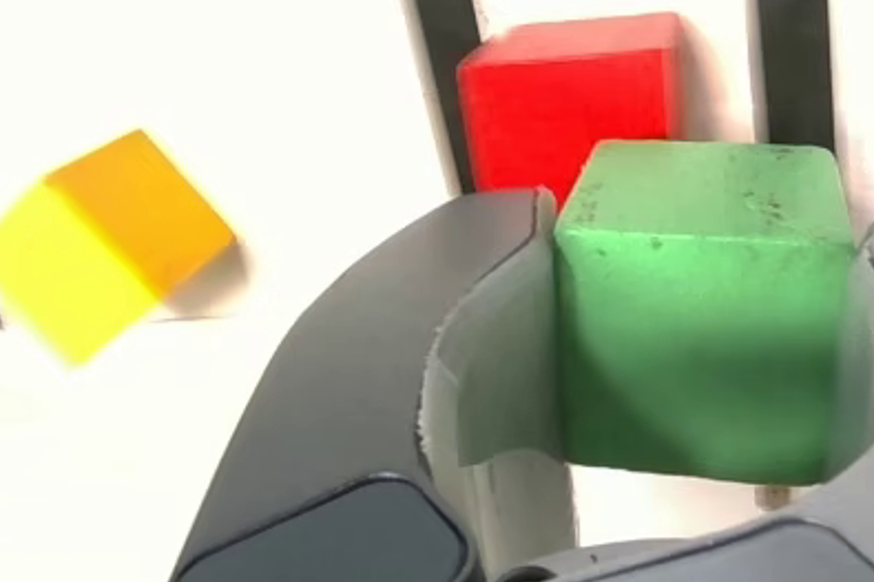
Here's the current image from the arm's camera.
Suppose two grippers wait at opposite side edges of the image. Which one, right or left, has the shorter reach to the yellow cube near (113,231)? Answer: left
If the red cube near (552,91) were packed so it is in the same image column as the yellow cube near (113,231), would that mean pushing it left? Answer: yes
